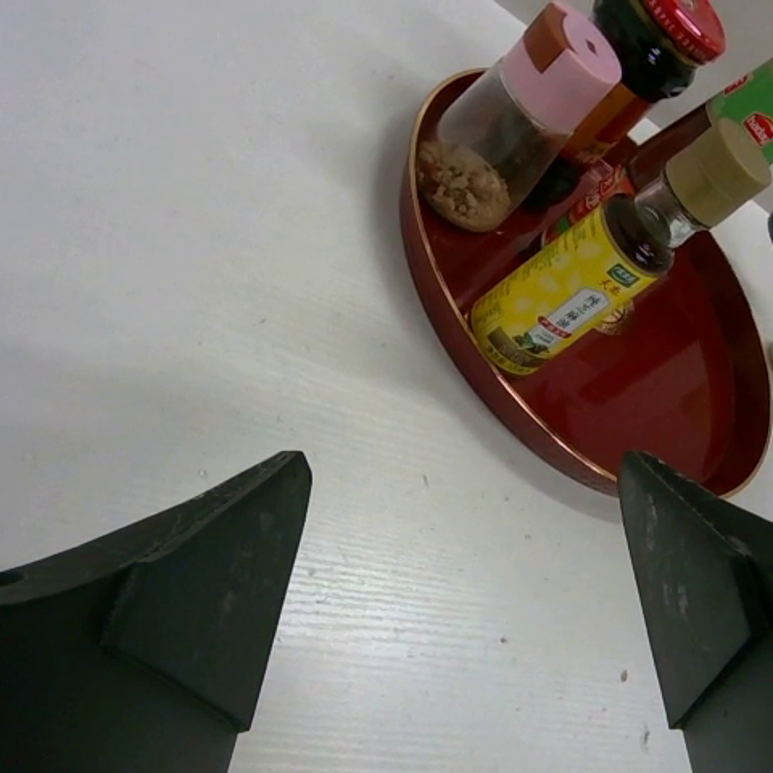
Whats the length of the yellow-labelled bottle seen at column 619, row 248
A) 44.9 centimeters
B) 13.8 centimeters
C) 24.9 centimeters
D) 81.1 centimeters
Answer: B
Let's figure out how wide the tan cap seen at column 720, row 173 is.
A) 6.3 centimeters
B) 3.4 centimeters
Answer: B
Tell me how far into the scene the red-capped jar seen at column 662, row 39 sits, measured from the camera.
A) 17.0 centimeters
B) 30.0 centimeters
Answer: B
